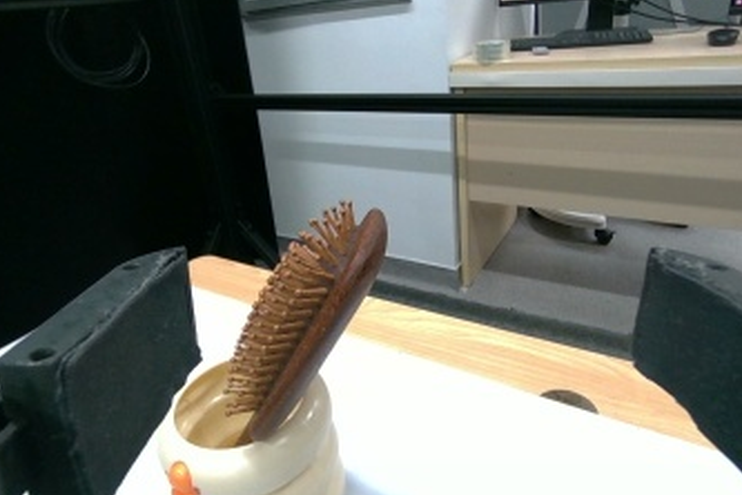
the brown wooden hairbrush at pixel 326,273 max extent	10.9 cm
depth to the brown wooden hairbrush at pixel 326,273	20.9 cm
